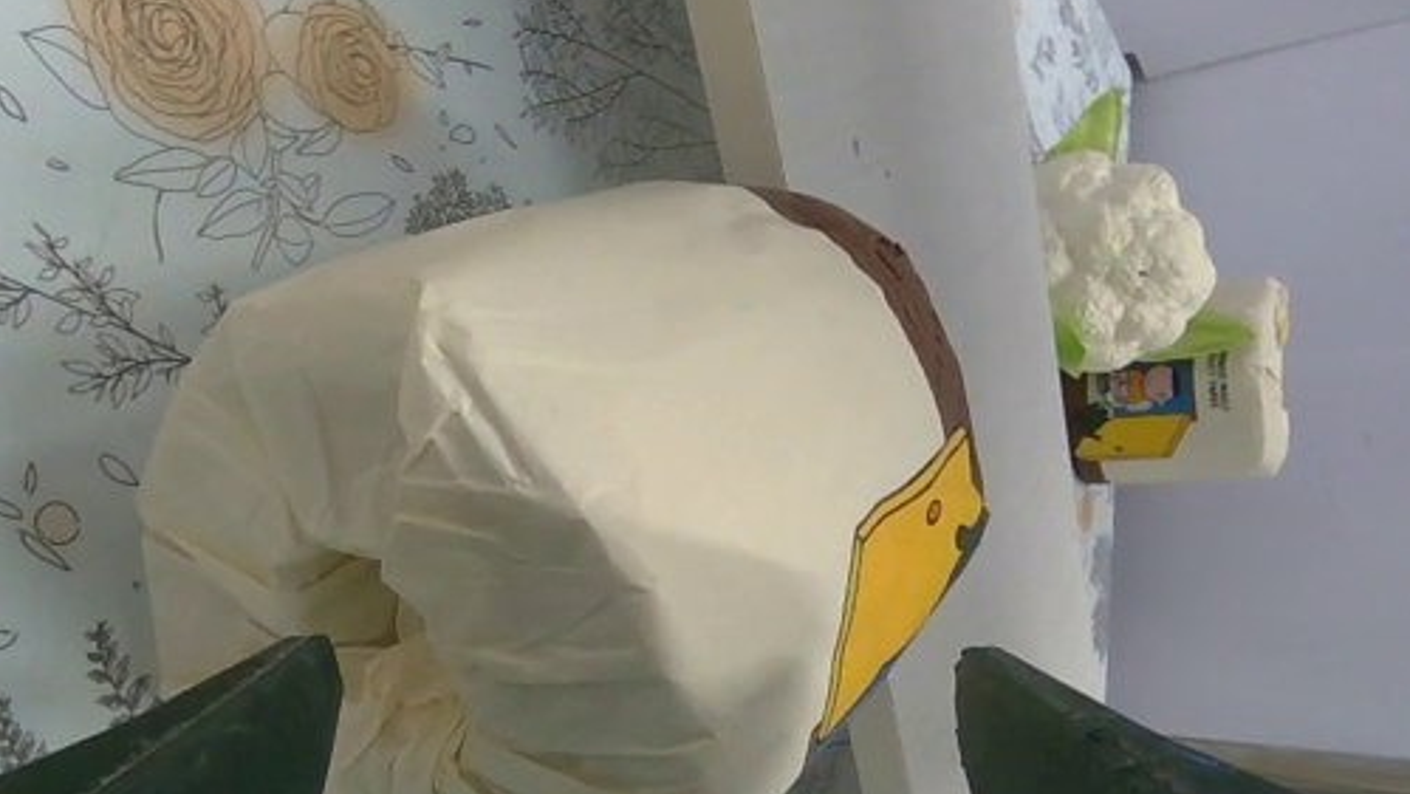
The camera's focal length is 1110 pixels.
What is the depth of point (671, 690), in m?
0.136
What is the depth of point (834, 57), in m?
0.276
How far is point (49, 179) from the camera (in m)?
0.183
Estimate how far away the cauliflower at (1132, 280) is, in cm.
56.9
